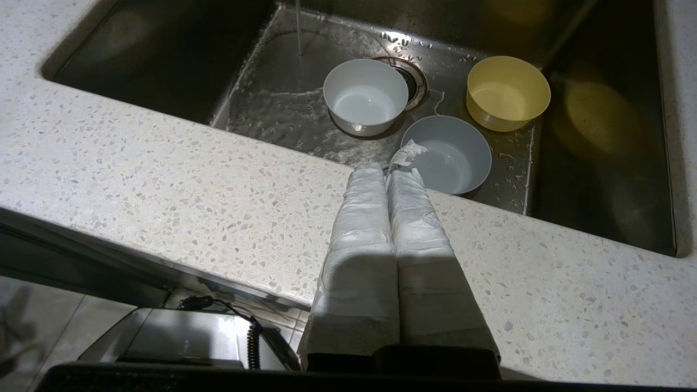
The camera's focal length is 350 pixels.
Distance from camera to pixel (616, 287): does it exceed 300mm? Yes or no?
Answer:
no
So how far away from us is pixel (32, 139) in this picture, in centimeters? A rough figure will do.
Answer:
24cm
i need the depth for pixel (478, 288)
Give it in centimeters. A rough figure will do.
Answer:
22cm
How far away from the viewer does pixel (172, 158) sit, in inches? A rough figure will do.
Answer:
10in
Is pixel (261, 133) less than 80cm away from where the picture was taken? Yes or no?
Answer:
yes
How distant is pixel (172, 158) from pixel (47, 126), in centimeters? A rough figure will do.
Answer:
10cm
